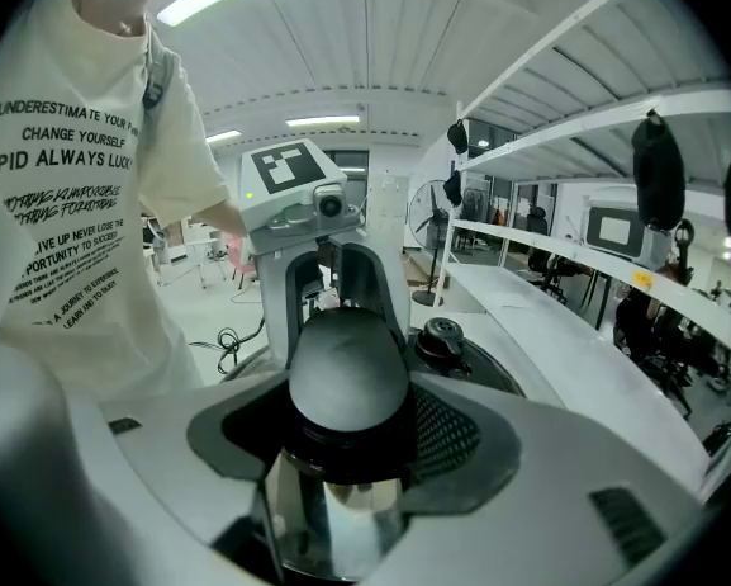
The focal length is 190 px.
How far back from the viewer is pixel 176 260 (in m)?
3.52

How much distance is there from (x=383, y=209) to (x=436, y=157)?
1.88 meters

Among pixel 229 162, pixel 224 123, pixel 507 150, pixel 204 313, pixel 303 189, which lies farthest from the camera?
pixel 229 162

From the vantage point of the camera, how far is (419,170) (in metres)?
3.94

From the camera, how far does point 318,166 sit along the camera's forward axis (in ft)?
0.48

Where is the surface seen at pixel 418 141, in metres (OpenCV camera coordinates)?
(1.315, -3.548, 3.715)

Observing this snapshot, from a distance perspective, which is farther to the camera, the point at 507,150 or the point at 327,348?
the point at 507,150

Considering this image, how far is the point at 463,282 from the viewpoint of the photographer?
125.2 centimetres

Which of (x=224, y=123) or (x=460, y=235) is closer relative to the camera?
(x=224, y=123)

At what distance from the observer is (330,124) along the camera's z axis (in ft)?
10.77

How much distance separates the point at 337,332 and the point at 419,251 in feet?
14.50

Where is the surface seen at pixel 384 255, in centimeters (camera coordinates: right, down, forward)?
(1.6, -3.1, 15.6)

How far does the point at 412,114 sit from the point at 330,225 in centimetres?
419.4

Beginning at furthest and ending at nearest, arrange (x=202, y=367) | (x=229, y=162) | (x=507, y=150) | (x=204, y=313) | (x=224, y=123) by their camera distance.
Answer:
(x=229, y=162) > (x=224, y=123) > (x=204, y=313) > (x=202, y=367) > (x=507, y=150)

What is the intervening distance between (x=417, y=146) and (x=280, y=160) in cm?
511.9

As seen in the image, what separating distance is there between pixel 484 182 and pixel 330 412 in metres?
5.97

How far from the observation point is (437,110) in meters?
2.38

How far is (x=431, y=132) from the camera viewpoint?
3199 mm

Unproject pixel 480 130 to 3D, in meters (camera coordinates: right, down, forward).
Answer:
(3.081, -4.145, 3.610)

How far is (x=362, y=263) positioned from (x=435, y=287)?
2.68m

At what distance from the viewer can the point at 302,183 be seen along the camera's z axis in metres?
0.14

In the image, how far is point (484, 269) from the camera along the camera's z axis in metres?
1.50
